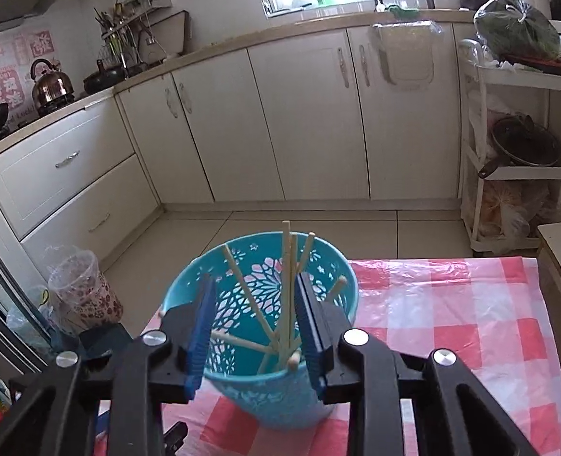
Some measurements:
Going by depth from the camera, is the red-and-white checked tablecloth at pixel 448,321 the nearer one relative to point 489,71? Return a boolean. True
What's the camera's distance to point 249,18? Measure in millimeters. About 1277 mm.
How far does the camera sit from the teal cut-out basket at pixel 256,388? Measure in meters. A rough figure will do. About 0.15 m.
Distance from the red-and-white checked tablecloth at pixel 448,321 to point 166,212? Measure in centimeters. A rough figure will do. About 155 cm.
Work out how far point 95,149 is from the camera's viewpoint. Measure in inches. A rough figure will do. About 44 in.
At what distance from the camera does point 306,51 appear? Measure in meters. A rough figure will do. About 0.87 m.
